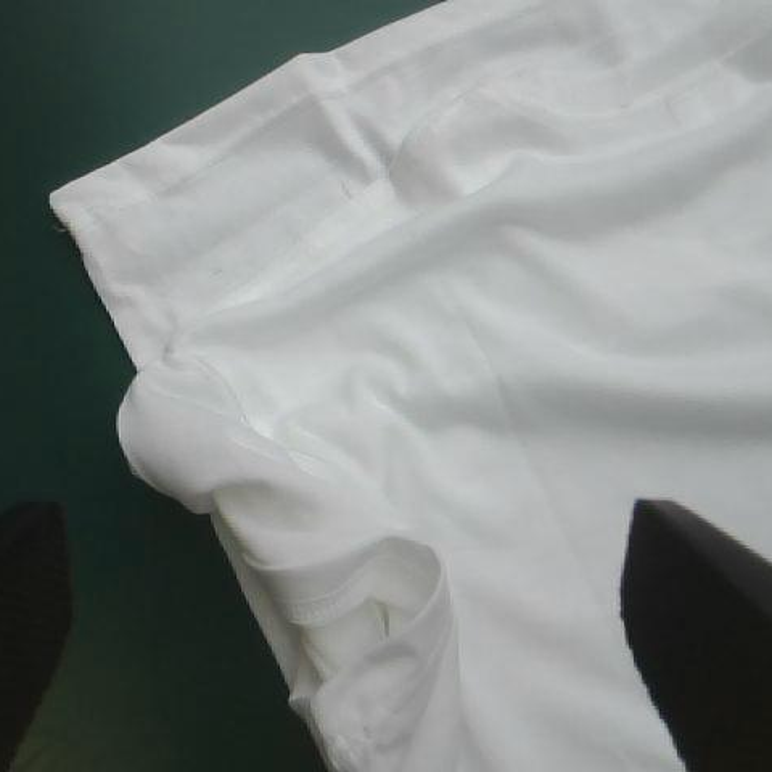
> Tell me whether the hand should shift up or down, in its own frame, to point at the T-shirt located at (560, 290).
It's down in the gripper's frame.
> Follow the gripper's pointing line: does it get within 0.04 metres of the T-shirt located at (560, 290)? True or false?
False
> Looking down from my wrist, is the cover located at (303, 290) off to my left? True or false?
True
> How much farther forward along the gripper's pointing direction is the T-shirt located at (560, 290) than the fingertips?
Roughly 219 millimetres ahead of the tips.
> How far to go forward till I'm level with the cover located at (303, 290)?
Estimated 221 millimetres.
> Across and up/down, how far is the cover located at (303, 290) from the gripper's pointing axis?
You'd move 17 millimetres to the left and 25 millimetres down.
